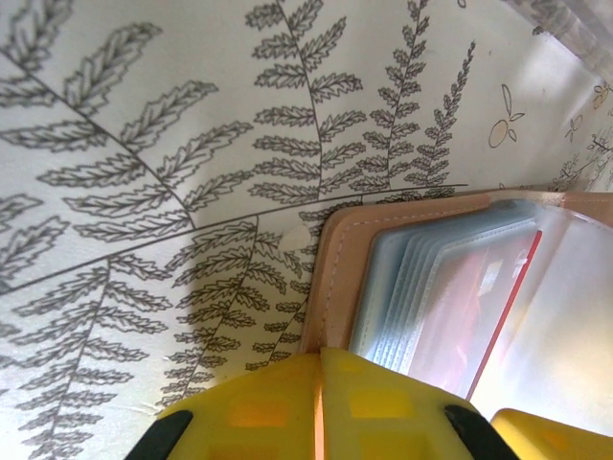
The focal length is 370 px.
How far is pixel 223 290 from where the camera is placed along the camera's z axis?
6.9 cm

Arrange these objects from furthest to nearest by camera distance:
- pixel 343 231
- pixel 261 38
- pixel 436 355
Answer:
pixel 436 355 > pixel 343 231 > pixel 261 38

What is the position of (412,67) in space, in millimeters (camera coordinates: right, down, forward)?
(20, -32, 73)

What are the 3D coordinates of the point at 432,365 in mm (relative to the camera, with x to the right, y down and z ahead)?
(37, 41, 113)

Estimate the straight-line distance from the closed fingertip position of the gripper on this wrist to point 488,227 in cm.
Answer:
5.8

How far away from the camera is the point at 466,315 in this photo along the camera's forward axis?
4.46 inches

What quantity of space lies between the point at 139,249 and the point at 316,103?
0.04 meters

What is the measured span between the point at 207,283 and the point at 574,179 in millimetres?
157

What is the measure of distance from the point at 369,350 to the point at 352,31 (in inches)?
2.85

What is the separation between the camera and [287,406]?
0.07 meters

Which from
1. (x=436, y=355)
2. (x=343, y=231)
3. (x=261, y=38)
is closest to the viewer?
(x=261, y=38)

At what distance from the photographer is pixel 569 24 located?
10.0 centimetres

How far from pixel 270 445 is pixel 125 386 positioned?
28 mm

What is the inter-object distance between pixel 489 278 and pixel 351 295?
51 millimetres

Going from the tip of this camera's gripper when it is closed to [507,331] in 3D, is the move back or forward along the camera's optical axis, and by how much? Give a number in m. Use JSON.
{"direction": "forward", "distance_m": 0.056}

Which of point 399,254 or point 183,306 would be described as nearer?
point 183,306

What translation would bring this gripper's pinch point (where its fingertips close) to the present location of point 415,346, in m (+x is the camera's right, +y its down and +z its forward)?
(0.026, -0.003, 0.005)

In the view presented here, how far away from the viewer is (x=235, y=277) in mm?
69

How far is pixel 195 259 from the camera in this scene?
6.2 cm

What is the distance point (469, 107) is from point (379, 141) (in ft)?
0.10

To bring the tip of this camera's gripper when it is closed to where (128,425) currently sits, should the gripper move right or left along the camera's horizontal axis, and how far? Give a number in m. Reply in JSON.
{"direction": "left", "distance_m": 0.036}

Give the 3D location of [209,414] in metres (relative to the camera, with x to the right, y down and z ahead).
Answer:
(-0.017, 0.031, 0.063)

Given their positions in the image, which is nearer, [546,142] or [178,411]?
[178,411]

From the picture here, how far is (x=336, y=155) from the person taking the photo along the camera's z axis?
0.234 ft

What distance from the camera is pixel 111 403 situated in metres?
0.07

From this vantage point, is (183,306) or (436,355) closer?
(183,306)

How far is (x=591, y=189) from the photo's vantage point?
171 millimetres
